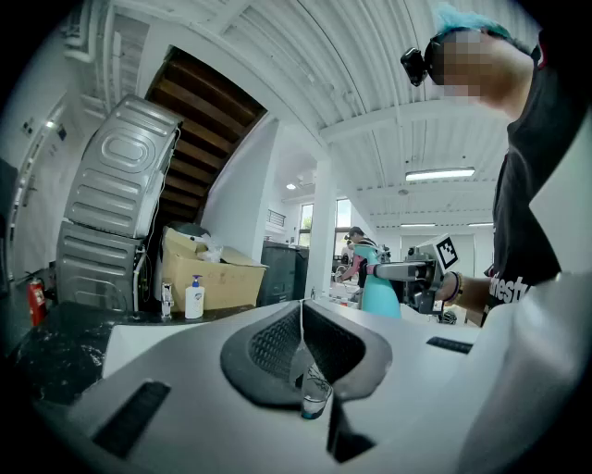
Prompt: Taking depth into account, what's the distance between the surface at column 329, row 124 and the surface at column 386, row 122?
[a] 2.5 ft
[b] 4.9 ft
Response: [a]

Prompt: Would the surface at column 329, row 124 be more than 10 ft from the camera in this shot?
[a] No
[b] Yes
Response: [a]

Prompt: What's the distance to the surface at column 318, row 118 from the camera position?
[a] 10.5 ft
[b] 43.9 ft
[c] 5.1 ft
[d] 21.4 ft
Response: [c]

